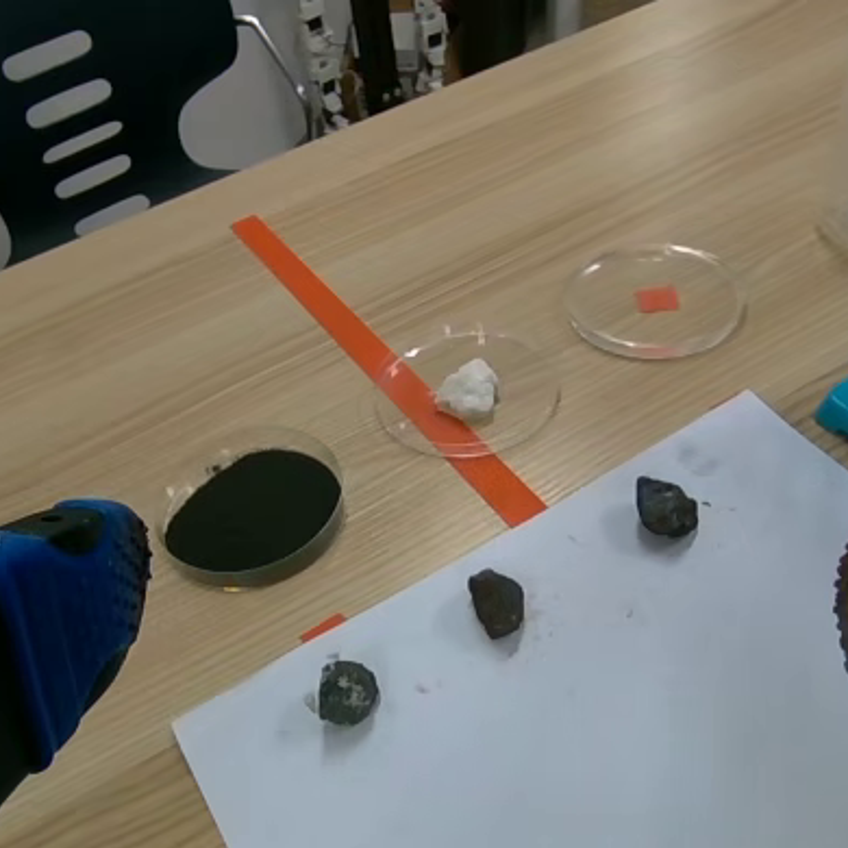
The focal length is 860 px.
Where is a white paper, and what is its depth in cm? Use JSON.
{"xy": [638, 825], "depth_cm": 28.6}
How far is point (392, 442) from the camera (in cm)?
41.6
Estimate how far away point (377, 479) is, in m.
0.402
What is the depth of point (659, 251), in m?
0.486
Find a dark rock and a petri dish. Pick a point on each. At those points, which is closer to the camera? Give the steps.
Dark rock: pixel (499, 599), depth ≈ 33.2 cm
Petri dish: pixel (642, 303), depth ≈ 45.8 cm
Compare the depths: 33.2 < 45.8
Answer: dark rock
